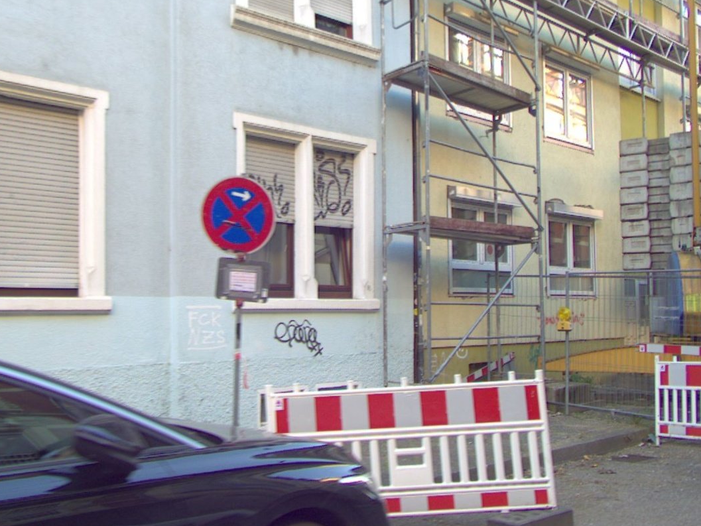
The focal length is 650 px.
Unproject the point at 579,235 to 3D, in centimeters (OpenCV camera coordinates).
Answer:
(445, -52, 1381)

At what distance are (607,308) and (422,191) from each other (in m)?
7.15

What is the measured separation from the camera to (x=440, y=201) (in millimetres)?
10527

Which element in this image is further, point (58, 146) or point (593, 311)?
point (593, 311)

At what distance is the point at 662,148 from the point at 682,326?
337 centimetres

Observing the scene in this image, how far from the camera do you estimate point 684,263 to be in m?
11.0

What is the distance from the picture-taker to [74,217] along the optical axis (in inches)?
258

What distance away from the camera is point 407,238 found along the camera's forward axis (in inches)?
378

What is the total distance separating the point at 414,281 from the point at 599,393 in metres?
3.59

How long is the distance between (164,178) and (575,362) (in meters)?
7.15

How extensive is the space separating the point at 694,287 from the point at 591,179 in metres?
3.79

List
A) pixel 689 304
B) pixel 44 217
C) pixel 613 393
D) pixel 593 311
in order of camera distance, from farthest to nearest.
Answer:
pixel 593 311, pixel 613 393, pixel 689 304, pixel 44 217

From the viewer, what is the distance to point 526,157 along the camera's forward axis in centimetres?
1220

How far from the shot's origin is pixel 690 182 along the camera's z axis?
38.7 feet

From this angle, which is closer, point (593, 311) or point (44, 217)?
point (44, 217)

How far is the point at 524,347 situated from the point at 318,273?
453 cm

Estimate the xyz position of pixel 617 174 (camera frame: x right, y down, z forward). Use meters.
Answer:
(4.73, -1.51, 12.72)

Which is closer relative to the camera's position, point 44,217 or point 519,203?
point 44,217

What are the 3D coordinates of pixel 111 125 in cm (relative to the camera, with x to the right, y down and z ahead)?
(-255, -142, 675)

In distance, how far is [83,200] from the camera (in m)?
6.53

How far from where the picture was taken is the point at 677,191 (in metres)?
12.4

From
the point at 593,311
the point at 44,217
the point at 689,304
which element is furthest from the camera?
the point at 593,311

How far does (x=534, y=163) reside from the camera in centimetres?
1247
